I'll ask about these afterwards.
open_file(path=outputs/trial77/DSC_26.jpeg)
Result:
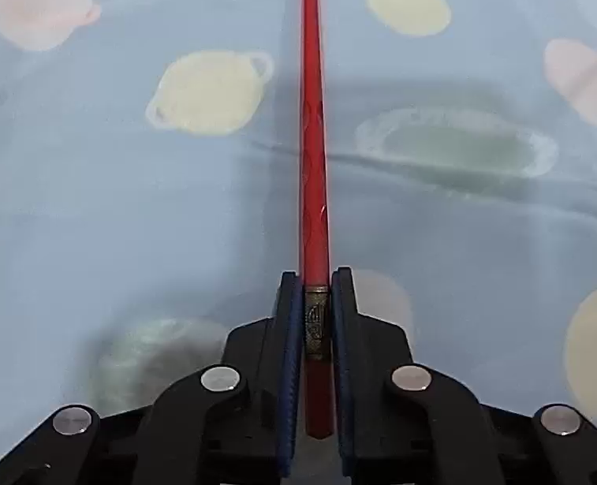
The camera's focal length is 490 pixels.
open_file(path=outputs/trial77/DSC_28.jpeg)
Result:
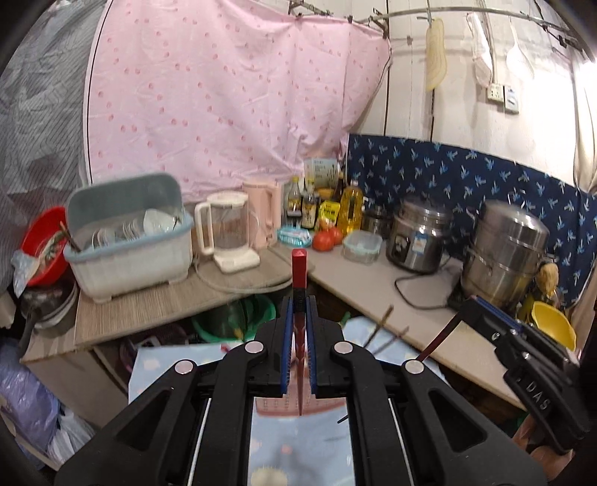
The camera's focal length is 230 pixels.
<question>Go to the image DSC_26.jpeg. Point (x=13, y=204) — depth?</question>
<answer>13.5 centimetres or so.</answer>
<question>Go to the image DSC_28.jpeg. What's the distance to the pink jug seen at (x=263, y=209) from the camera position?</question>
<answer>82.3 centimetres or so.</answer>
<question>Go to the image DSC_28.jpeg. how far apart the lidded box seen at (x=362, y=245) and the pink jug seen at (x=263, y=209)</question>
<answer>Estimated: 40.8 centimetres.</answer>
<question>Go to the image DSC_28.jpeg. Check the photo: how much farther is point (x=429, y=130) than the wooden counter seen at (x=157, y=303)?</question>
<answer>Point (x=429, y=130) sits 41.3 centimetres further back.</answer>
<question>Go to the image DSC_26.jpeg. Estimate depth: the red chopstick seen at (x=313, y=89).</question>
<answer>Somewhere near 15.6 centimetres.</answer>
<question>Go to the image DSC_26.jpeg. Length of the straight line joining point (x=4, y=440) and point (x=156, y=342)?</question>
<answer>The distance is about 5.7 centimetres.</answer>
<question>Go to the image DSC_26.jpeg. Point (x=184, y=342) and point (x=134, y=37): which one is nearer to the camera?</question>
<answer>The closer one is point (x=184, y=342).</answer>
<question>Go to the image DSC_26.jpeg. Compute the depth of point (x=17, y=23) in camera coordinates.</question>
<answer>Roughly 15.1 centimetres from the viewpoint.</answer>
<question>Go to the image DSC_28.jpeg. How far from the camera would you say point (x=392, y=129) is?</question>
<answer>About 110.9 centimetres.</answer>
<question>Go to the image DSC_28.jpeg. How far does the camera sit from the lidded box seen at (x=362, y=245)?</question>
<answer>Estimated at 89.1 centimetres.</answer>
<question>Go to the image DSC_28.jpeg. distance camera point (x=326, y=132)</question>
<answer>I'd say 112.2 centimetres.</answer>
